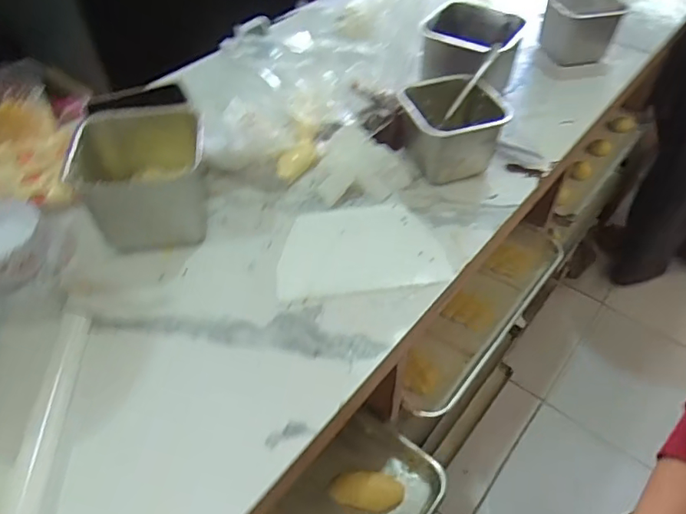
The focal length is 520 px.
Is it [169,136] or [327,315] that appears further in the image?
[169,136]

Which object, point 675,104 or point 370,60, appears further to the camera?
point 675,104

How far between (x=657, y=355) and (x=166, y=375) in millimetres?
1453

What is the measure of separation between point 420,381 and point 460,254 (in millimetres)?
231

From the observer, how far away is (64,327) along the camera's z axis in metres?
0.528

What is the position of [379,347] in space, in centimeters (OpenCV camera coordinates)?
(3.7, 9.0, 52.0)

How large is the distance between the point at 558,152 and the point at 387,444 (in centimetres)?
45.5

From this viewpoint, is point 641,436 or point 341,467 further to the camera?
point 641,436

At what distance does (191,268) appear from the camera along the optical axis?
0.587 meters

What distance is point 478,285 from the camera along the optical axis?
2.702ft

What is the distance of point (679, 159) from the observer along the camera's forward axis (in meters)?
1.392

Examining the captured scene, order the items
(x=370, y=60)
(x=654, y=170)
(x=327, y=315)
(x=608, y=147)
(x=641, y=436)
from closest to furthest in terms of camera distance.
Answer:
(x=327, y=315), (x=370, y=60), (x=608, y=147), (x=641, y=436), (x=654, y=170)

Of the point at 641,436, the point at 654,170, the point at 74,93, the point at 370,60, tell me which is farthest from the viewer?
the point at 74,93

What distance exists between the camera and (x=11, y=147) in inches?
24.08

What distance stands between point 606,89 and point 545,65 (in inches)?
4.17

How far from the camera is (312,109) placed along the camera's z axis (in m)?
0.703

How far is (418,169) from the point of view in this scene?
688mm

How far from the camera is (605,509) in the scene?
1175mm

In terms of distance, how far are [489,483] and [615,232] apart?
96.3 cm

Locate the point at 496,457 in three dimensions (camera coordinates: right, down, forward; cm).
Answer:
(37.0, 48.5, 126.1)

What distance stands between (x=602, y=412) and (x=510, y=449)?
260 mm

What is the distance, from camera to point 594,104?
0.802 meters

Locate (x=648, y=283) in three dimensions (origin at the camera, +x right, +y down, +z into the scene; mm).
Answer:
(956, 83, 1616)
